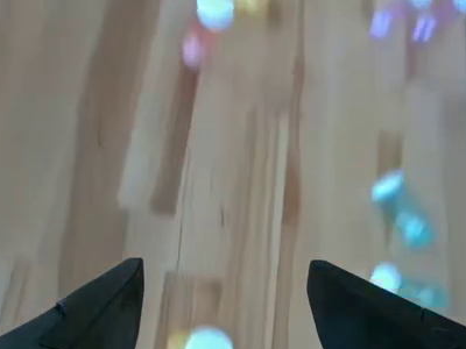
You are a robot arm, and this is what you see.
Hey, how wide's the bottle located at x=392, y=197 (centimeters)?

Approx. 3.1 centimeters

What length does the bottle located at x=392, y=197 have (centimeters)?

Approx. 7.7 centimeters

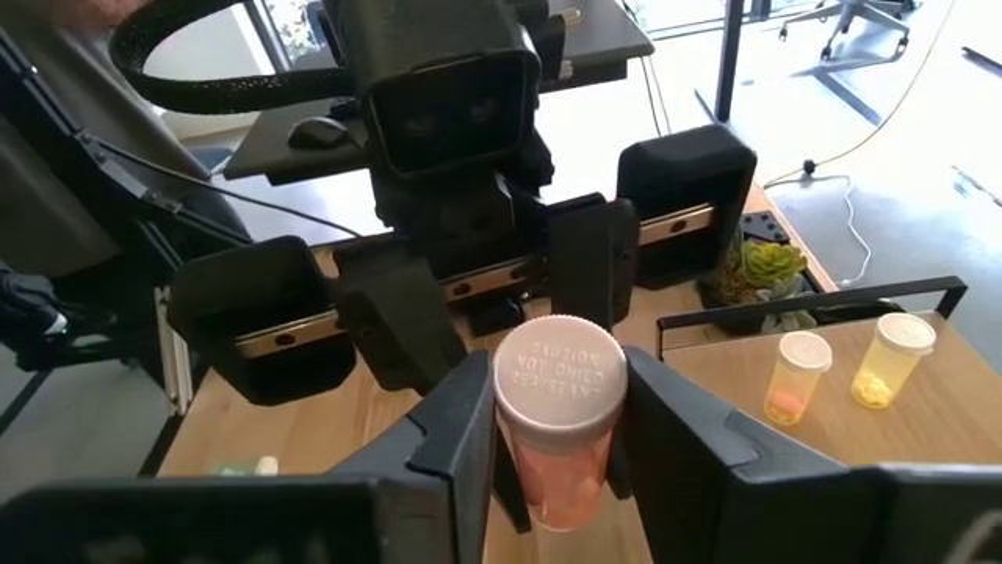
Hey, how wide's the pink medicine bottle located at x=558, y=357 (centimeters)?

Approx. 2.0 centimeters

